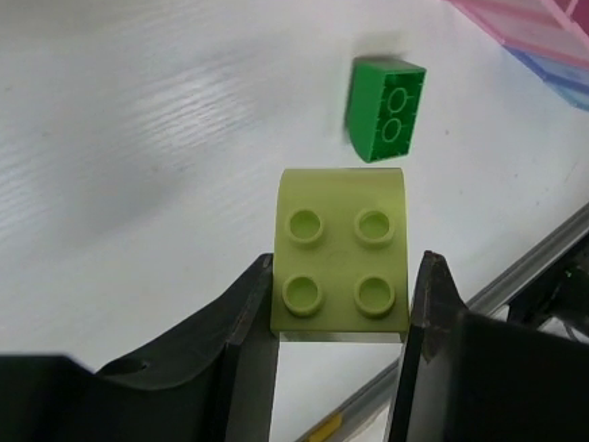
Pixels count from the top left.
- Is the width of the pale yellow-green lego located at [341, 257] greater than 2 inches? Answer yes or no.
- No.
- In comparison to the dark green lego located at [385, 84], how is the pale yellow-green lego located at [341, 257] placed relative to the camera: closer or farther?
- Closer.
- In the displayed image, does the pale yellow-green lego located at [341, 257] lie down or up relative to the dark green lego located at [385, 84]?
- Down.
